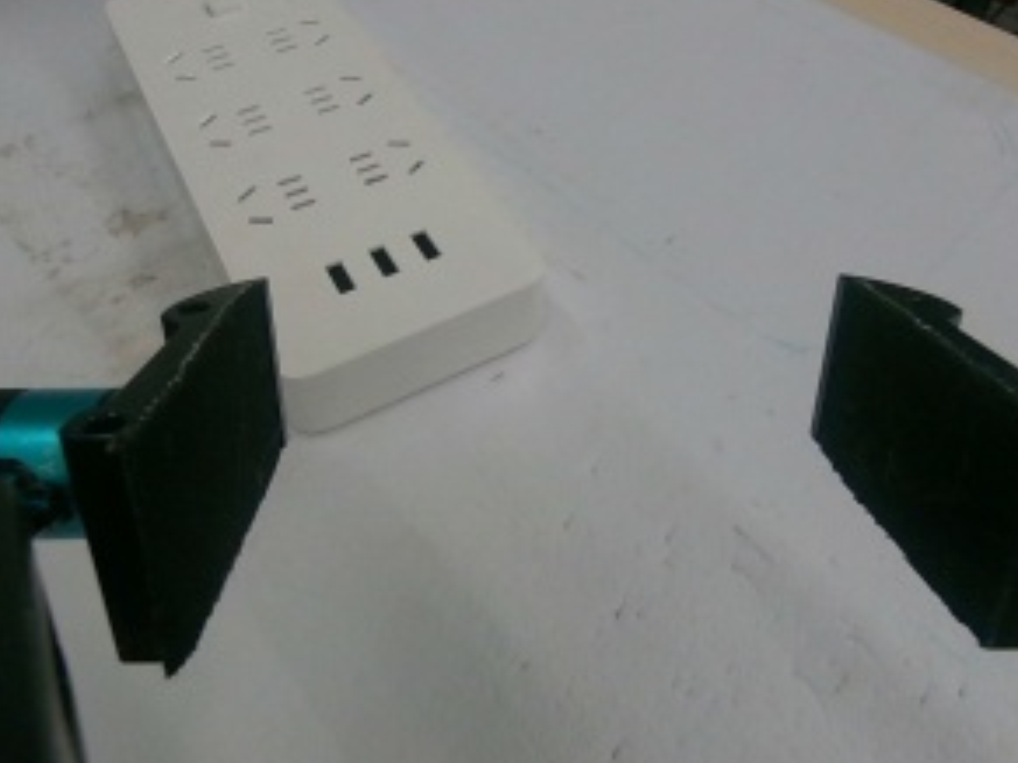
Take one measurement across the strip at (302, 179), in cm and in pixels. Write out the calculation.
Real span ≈ 8.7 cm
Endpoints: (202, 224), (436, 120)
Span in pixels = sqrt((436 - 202)^2 + (224 - 120)^2) = 256 px
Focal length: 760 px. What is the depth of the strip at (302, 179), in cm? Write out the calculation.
Distance from the camera = focal length * real span / span in pixels = 760 * 8.7 / 256 = 25.8 cm
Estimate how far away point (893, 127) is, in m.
0.319
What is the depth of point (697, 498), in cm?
21.8
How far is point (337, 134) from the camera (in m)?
0.263
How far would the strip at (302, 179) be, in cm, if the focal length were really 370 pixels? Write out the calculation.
Distance from the camera = focal length * real span / span in pixels = 370 * 8.7 / 256 = 12.6 cm
